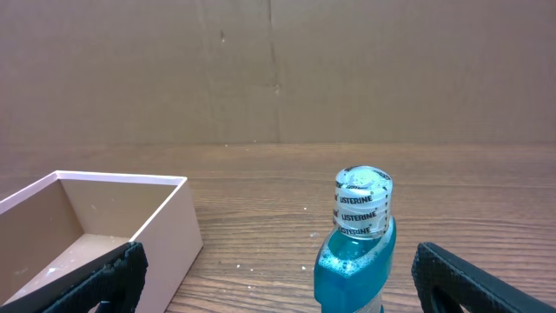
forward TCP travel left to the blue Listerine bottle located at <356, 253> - 0.047 m
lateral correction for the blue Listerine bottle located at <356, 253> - right
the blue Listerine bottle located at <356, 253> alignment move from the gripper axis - 0.045 m to the right / 0.043 m down
